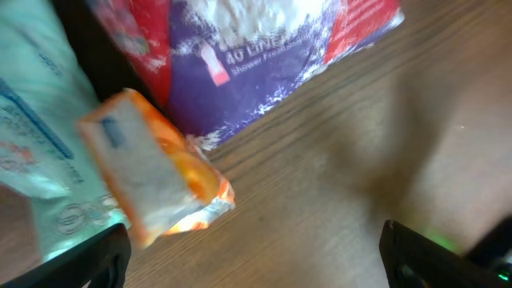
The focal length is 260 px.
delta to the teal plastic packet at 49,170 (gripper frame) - left by 3.4 in / up by 0.6 in / forward by 0.8 in
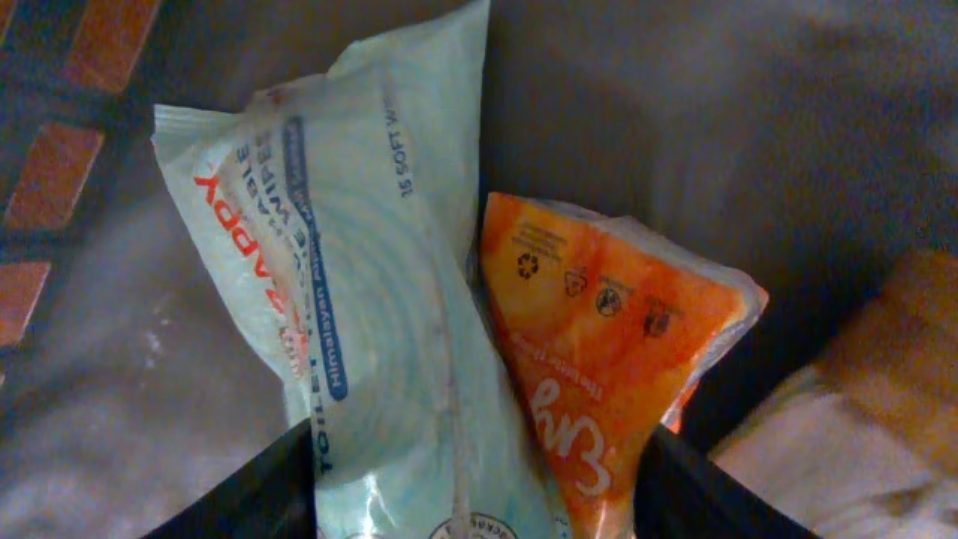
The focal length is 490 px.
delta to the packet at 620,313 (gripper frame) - right by 1.0 in / up by 1.1 in / forward by 0.0 in
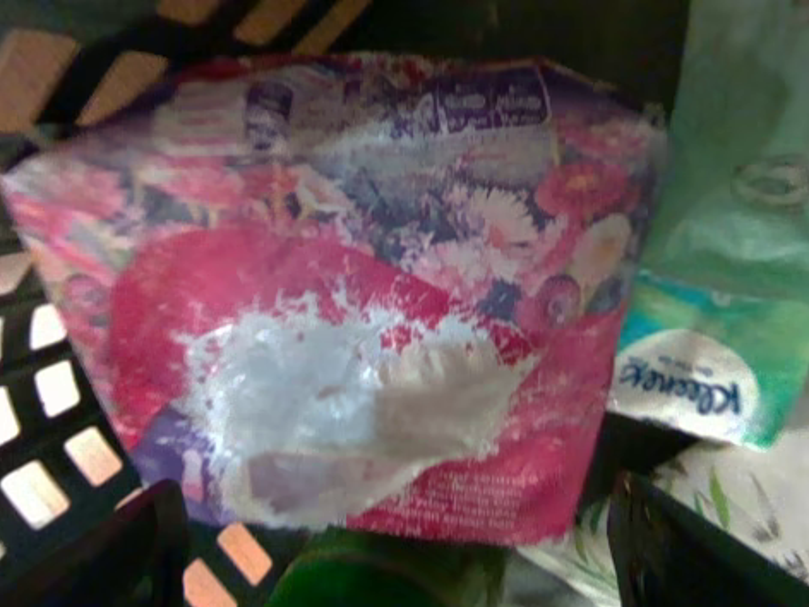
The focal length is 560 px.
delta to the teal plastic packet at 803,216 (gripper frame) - right by 4.2 in / up by 1.2 in / forward by 2.8 in
